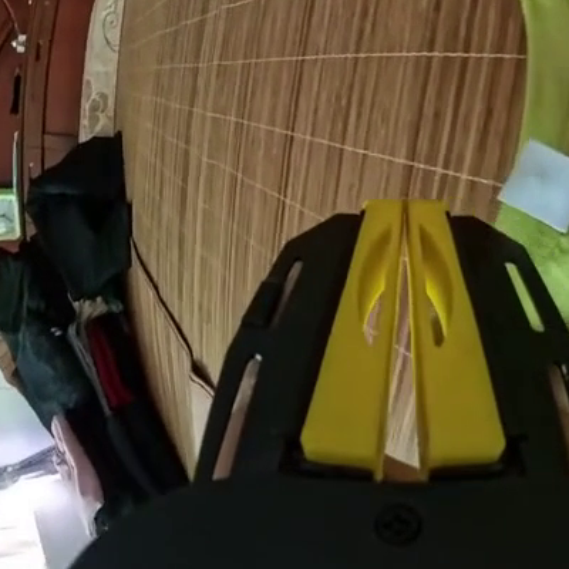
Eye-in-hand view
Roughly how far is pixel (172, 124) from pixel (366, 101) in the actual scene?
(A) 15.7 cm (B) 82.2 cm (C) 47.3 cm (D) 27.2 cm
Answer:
(C) 47.3 cm
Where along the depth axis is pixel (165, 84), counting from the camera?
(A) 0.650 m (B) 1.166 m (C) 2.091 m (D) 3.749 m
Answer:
(A) 0.650 m
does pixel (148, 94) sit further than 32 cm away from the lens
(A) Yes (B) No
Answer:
(A) Yes
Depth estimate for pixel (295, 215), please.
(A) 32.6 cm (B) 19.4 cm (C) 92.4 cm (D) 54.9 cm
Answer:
(A) 32.6 cm
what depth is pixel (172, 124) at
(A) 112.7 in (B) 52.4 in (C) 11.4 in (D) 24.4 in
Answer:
(D) 24.4 in
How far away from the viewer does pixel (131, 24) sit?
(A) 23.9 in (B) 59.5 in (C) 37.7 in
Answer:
(C) 37.7 in
